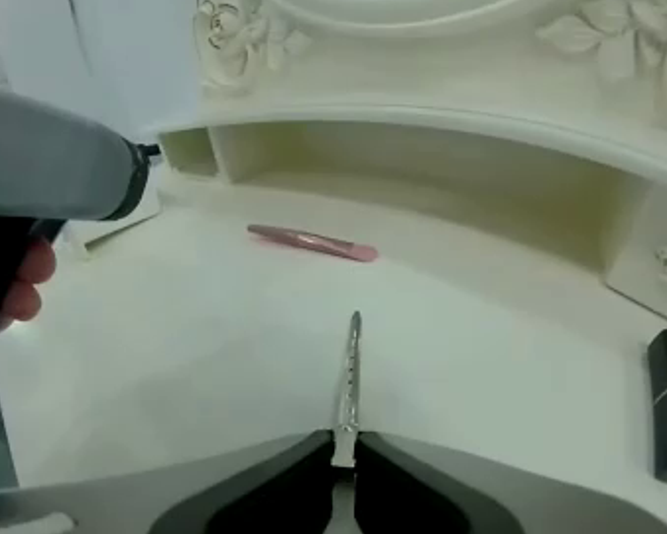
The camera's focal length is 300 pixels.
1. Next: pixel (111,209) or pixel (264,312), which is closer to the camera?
pixel (111,209)
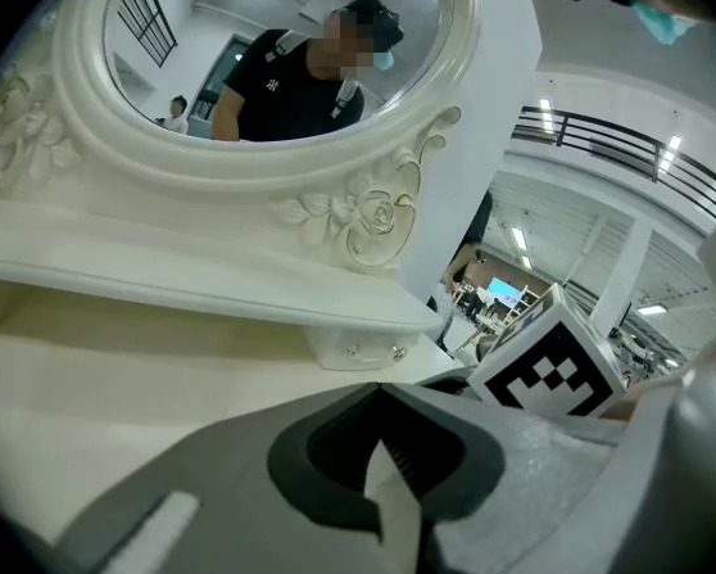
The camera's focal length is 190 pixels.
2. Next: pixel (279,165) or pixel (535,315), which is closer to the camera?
pixel (535,315)
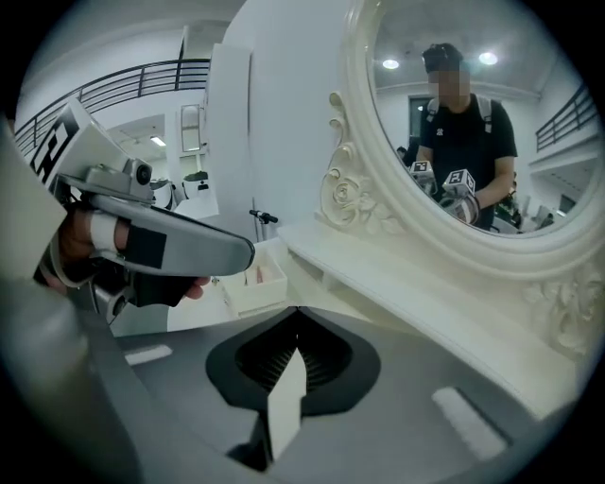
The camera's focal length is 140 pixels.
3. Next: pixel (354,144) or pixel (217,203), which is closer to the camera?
pixel (354,144)
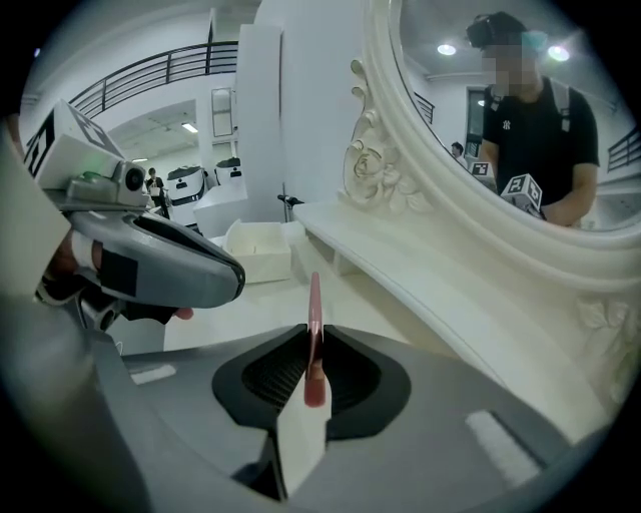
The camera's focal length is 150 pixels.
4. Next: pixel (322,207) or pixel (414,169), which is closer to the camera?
pixel (414,169)
